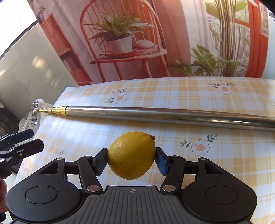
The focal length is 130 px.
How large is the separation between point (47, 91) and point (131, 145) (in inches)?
51.39

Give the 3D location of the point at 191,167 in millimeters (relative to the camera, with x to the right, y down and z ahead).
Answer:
(44, 35, 83)

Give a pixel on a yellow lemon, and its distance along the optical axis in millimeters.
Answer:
(131,155), 113 millimeters

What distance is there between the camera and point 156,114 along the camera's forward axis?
0.739ft

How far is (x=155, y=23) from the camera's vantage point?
415 mm

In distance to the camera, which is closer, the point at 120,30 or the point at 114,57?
the point at 120,30

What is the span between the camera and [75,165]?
0.280 ft

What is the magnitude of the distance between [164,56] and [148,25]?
16.7cm

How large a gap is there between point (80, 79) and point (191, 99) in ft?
2.803

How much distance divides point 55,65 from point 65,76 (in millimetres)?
155

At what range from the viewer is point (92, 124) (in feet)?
0.994

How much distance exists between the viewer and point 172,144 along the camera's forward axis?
209mm

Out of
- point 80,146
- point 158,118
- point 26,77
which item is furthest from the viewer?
point 26,77

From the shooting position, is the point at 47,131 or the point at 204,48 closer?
the point at 47,131

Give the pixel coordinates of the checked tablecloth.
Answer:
(229, 149)

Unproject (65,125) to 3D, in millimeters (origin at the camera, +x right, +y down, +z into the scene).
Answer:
(-194, 13, 343)

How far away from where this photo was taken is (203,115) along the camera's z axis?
0.189 meters

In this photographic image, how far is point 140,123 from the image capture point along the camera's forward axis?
0.847 feet

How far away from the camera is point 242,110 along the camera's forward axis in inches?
7.46

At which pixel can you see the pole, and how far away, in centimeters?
[154, 114], 22.7 centimeters
